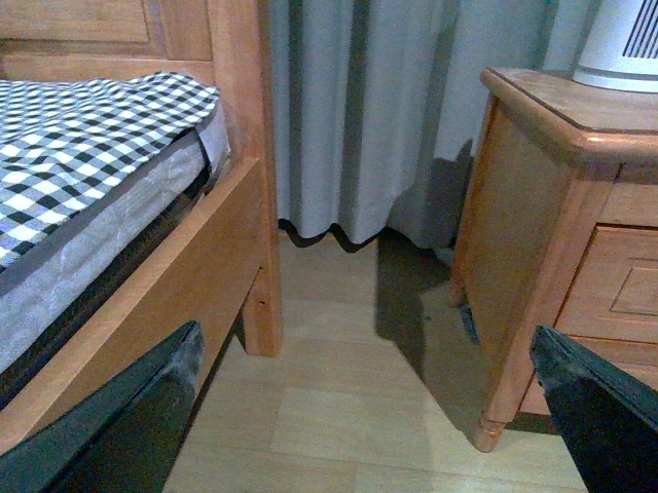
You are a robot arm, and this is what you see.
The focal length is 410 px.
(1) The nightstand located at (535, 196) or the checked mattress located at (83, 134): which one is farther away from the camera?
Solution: the nightstand
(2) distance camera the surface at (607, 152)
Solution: 36 centimeters
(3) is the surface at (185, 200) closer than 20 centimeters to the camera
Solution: no
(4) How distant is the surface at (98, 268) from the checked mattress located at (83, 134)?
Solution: 11 centimeters
